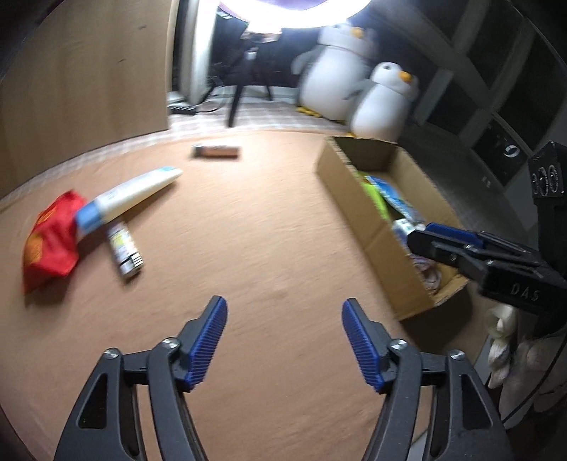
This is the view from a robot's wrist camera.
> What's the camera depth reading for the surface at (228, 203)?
25.7 centimetres
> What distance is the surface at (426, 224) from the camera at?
32.0 centimetres
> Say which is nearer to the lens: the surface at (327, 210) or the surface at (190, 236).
the surface at (190, 236)
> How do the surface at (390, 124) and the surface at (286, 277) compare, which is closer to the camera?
the surface at (286, 277)
